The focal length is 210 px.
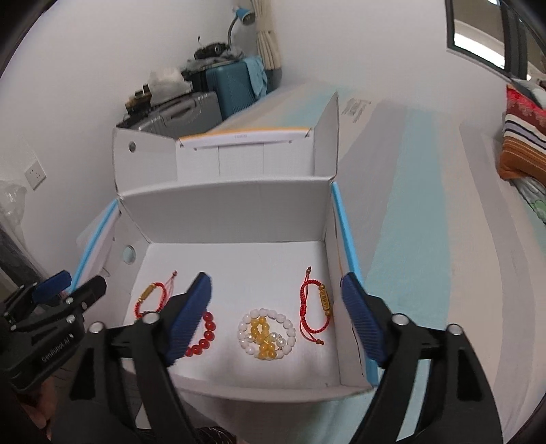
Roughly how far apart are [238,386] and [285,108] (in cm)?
94.7

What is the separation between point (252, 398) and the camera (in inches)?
4.24

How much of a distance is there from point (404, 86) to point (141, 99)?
49.55 inches

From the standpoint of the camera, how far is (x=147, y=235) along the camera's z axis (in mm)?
335

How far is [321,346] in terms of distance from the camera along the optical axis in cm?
22.2

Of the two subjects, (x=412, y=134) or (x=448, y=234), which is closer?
(x=448, y=234)

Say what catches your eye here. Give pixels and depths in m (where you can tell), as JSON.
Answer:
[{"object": "open white cardboard box", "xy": [222, 212], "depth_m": 0.294}, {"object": "striped pillow", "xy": [522, 143]}, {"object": "red bead bracelet", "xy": [207, 337]}, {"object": "gold tube", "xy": [146, 292], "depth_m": 0.276}]

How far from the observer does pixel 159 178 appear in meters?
0.395

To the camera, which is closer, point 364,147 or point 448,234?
point 448,234

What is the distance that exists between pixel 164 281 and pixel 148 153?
256 millimetres

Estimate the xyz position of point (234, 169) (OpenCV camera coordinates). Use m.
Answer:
(-0.105, -0.125, 0.478)

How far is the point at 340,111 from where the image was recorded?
2.618 feet

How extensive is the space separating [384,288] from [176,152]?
0.537 m

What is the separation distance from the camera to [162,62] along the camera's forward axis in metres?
0.697

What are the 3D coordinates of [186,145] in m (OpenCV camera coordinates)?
(-0.232, -0.194, 0.467)

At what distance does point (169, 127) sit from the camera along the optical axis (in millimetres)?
681

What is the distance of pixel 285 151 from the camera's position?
46.5 cm

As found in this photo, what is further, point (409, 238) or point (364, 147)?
point (364, 147)
